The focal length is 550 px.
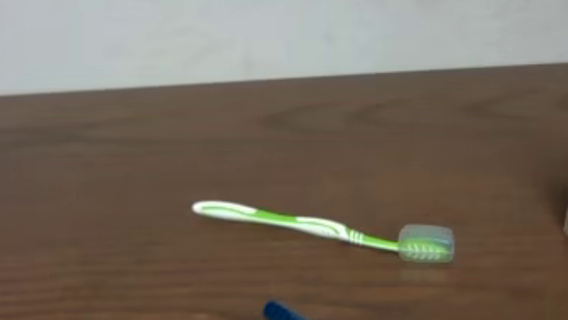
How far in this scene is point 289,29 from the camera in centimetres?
58.9

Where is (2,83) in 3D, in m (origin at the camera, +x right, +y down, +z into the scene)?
(-0.292, -0.081, 0.635)

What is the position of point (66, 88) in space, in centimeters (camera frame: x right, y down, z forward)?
(-22.8, -7.7, 63.5)

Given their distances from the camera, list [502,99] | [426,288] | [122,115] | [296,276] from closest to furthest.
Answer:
[426,288] → [296,276] → [502,99] → [122,115]

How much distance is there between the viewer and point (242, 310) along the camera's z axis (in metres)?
0.333

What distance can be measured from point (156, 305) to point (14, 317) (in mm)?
81

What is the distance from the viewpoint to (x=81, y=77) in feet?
2.057

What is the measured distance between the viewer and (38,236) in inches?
16.47

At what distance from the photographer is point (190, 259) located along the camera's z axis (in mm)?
377

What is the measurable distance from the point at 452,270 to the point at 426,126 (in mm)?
190

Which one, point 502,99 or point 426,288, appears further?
point 502,99

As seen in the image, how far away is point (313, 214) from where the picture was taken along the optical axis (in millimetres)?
405

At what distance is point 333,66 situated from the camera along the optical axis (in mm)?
610

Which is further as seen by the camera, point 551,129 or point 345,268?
point 551,129

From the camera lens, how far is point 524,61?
0.599 meters

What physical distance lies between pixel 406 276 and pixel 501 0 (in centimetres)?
36.8

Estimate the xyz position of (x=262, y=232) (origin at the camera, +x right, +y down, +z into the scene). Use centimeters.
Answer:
(-1.3, 5.1, 39.3)

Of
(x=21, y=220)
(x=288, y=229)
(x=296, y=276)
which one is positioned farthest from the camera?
(x=21, y=220)

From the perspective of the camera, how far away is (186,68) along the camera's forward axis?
2.026ft

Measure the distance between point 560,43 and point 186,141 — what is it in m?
0.422

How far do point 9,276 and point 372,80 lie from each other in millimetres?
380

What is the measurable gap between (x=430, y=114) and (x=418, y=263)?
209mm
